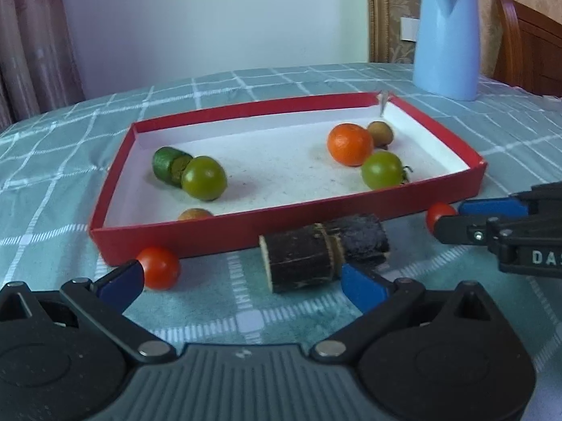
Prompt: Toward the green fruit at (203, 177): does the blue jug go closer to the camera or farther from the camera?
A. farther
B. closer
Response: B

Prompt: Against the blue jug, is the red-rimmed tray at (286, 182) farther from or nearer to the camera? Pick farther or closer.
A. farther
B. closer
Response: B

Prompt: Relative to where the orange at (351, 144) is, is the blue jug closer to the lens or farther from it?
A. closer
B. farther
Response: B

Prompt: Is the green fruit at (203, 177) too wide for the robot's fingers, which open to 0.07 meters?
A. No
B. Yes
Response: A

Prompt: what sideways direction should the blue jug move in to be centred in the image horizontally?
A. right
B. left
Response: B

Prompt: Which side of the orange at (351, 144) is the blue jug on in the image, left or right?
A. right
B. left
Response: A

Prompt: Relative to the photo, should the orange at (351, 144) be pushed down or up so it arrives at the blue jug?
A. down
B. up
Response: B

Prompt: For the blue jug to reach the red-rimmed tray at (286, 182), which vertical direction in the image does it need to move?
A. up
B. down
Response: B

